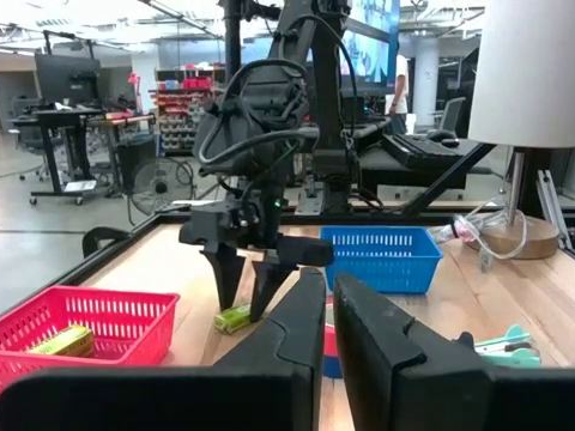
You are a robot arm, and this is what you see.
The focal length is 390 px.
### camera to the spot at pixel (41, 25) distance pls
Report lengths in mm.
4152

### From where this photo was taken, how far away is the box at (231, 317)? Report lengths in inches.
17.3

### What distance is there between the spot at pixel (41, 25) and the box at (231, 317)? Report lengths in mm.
4997

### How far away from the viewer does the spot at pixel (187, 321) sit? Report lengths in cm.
45.5

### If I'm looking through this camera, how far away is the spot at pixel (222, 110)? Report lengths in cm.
37.3

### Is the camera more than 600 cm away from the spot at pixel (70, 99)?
no

